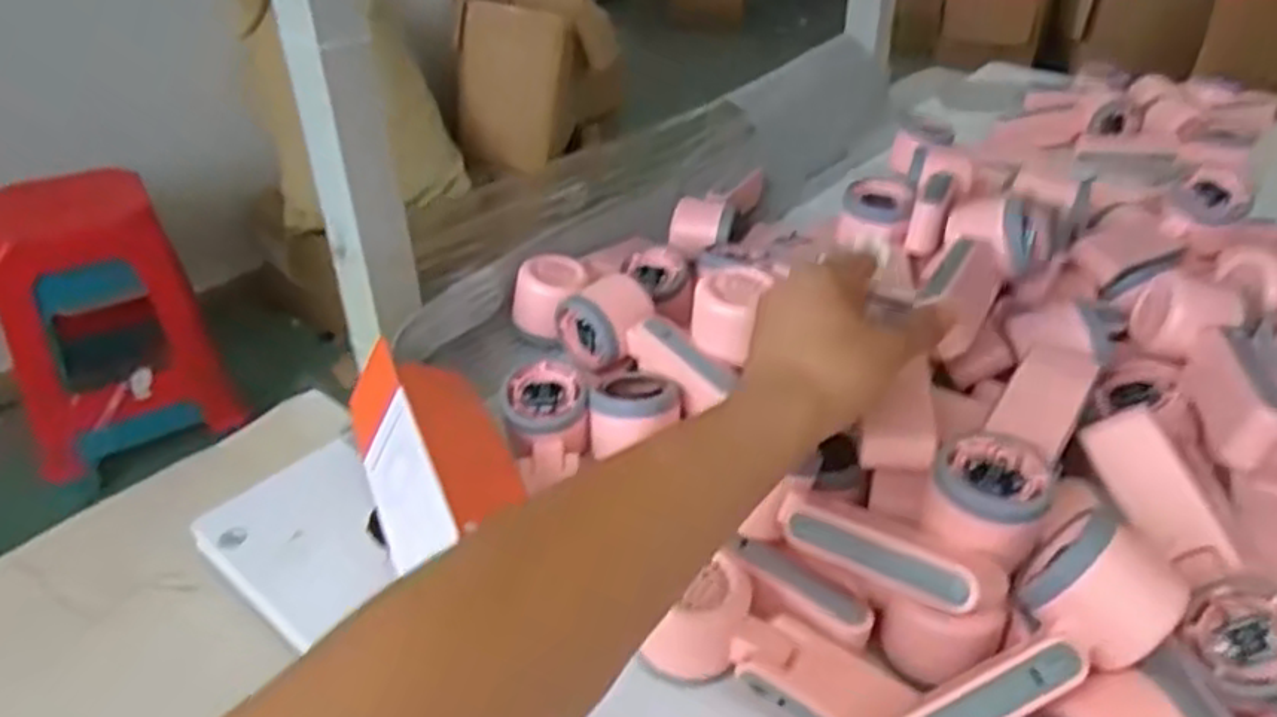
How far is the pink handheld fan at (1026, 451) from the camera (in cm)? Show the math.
Endpoints: (1043, 345), (967, 550)
Real span ≈ 11.9 cm
Apparent span = sqrt((1043 - 967)^2 + (550 - 345)^2) = 219 px
Focal length ≈ 900 px
Depth = focal length * real span / apparent span = 900 * 11.9 / 219 = 48.9 cm
